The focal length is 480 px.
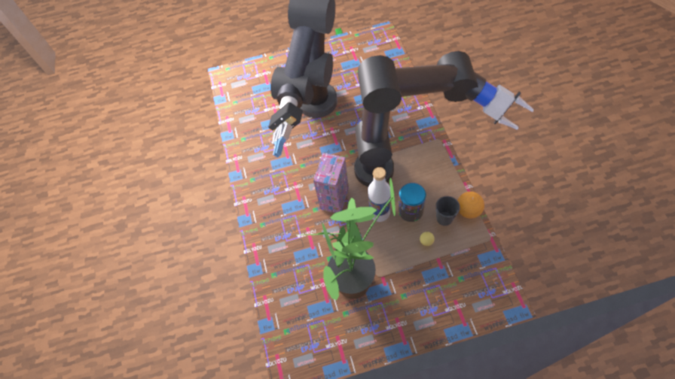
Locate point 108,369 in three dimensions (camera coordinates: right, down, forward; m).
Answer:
(-1.018, 0.801, 2.152)

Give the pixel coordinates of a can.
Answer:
[411,201]

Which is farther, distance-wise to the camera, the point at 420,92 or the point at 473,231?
the point at 473,231

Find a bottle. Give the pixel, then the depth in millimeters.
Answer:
(380,195), 1290 millimeters

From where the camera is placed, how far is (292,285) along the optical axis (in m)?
1.35

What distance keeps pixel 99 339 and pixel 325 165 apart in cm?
157.6

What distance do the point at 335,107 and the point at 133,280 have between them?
55.41 inches

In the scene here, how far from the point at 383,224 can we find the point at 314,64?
1.713 feet

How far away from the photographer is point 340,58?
1.75m

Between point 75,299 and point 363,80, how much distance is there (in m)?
1.94

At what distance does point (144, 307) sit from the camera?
2.28 m

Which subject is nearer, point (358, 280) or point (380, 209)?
point (358, 280)

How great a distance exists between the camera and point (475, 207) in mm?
1349

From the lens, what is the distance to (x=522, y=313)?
126.5 centimetres

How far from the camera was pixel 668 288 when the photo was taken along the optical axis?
0.68 m

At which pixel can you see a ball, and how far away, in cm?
(427, 238), 134.3 cm

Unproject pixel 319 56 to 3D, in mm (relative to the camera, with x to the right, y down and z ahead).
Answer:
(-53, -400, 1459)

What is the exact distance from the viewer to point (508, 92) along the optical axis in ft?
4.33

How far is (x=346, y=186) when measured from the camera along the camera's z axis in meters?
1.44

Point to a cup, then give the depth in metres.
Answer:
[447, 209], 1.404 metres
